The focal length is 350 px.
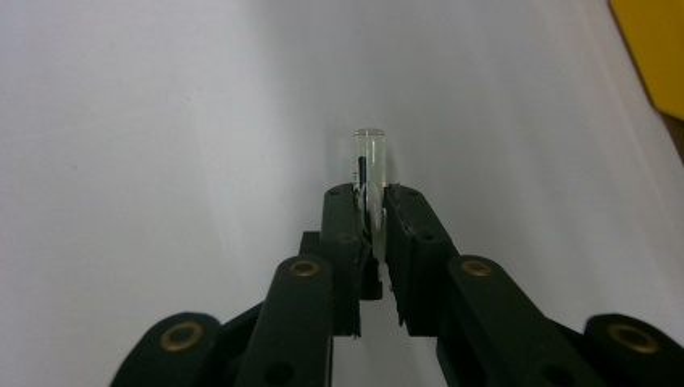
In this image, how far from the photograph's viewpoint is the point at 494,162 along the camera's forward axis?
127mm

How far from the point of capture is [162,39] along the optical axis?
0.128 metres

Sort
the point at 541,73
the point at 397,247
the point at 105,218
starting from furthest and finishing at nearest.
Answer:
the point at 541,73 > the point at 105,218 > the point at 397,247

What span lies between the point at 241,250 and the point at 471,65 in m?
0.109

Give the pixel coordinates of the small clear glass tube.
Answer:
(371, 165)

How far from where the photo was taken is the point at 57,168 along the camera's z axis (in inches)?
4.59

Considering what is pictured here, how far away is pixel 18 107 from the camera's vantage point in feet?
0.393

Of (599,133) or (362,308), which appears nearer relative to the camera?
(362,308)

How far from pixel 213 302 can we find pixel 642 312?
0.477ft

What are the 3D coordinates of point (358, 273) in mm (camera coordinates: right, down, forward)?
(4, 18, 79)

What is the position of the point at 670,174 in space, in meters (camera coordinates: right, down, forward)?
(0.123, -0.007, 0.131)

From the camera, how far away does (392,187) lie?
0.096 m

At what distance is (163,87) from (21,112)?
4.7 centimetres

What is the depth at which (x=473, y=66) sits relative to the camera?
0.440ft

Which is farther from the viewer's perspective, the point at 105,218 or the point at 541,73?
the point at 541,73

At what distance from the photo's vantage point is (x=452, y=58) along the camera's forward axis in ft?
0.440

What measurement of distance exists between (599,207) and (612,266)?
0.021m

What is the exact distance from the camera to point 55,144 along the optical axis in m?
0.118
